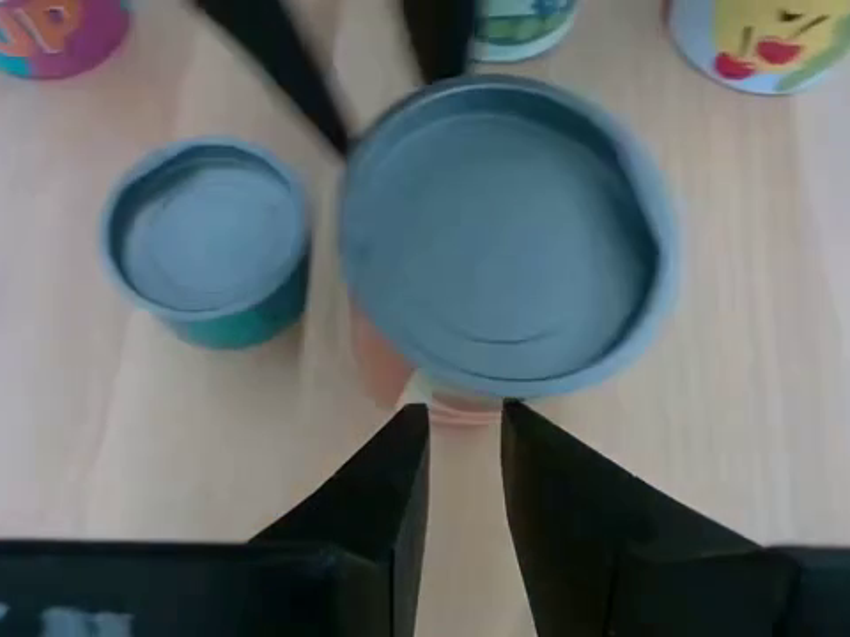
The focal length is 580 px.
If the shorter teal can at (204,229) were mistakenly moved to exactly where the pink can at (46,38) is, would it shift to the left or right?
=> left
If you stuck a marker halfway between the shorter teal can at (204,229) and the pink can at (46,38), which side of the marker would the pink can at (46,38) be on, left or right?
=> left
